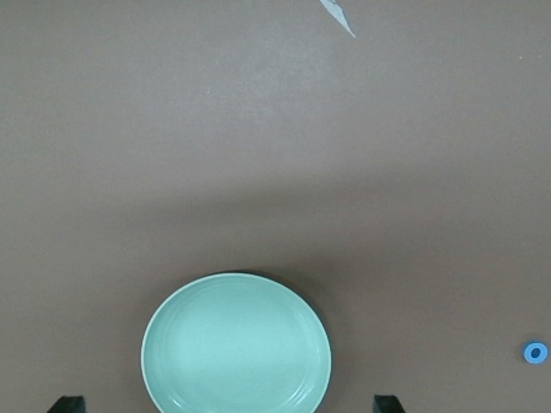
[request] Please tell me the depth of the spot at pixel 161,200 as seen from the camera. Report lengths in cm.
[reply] 49.7 centimetres
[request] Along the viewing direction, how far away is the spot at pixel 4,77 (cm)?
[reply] 47.6 centimetres
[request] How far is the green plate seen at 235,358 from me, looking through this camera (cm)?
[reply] 52.1 centimetres
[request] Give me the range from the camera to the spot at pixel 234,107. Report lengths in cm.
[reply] 48.2 centimetres
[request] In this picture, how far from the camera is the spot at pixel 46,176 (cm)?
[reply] 49.2 centimetres
